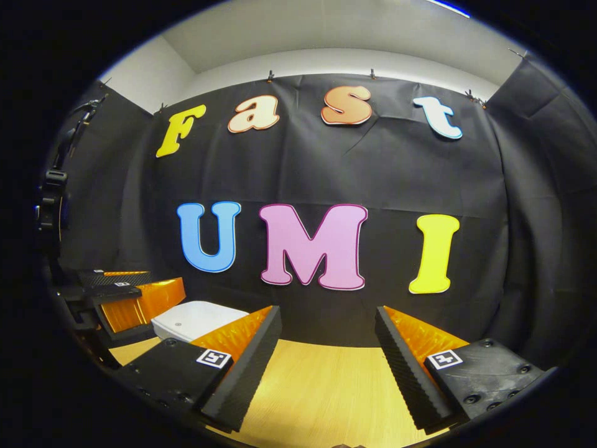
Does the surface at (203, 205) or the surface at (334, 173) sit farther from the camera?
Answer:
The surface at (203, 205)
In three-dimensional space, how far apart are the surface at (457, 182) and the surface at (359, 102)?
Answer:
54 cm
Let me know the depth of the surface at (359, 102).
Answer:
67 cm
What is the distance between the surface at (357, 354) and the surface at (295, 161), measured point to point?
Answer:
84 cm
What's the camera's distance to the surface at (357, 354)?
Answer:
57 cm
